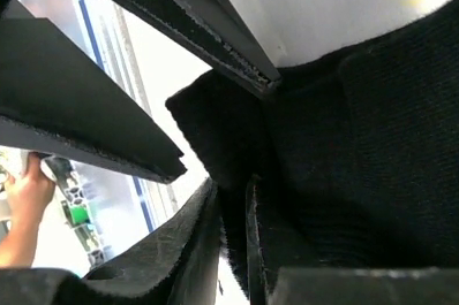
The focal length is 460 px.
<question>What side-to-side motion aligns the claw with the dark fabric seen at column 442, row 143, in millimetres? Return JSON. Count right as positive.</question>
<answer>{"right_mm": 45}</answer>
